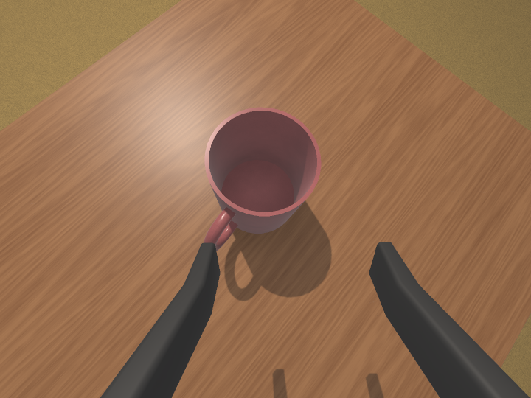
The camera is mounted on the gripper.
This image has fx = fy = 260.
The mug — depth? I'd estimate 30.0 cm.
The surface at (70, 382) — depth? I'd estimate 24.2 cm.
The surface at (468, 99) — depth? I'd estimate 35.0 cm.
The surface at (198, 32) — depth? I'd estimate 34.6 cm.
